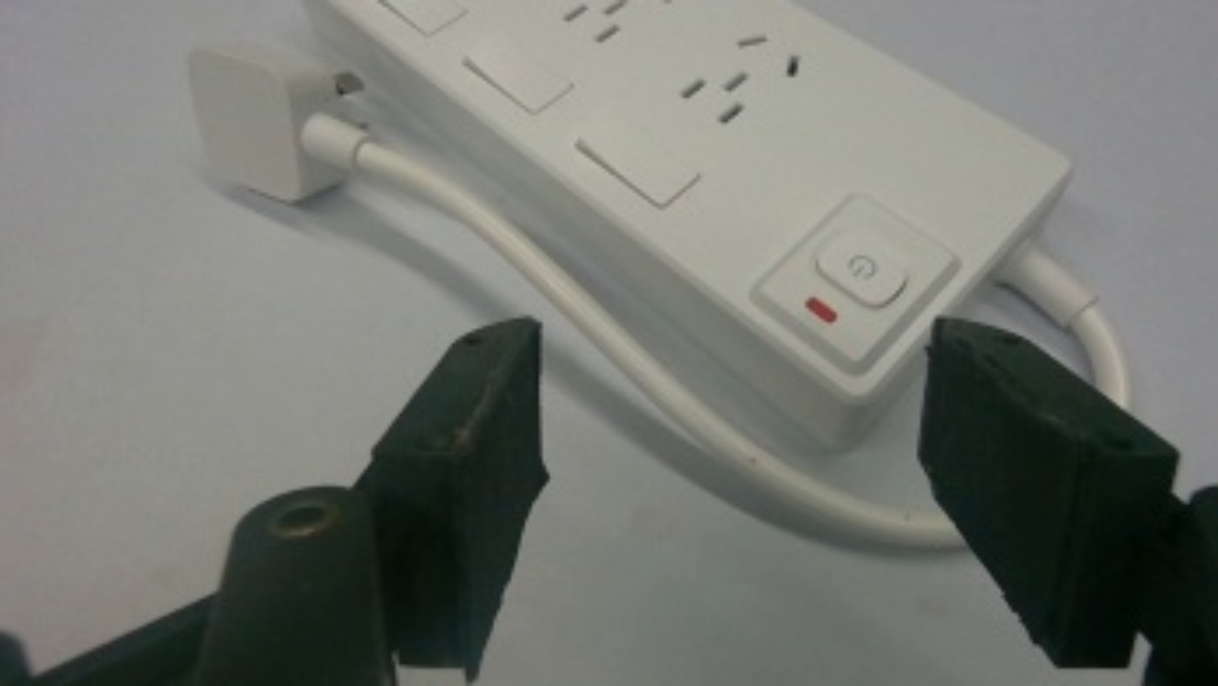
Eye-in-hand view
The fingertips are 5.9 cm off the table.
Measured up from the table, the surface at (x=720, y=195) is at 2.5 cm.
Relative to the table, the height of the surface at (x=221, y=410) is 0.0 cm.
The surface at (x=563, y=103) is 2.5 cm above the table.
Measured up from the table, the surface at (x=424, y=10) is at 2.6 cm.
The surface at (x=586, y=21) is 2.6 cm above the table.
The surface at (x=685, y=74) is 2.5 cm above the table.
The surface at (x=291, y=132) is 2.7 cm above the table.
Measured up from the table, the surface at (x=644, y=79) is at 2.5 cm.
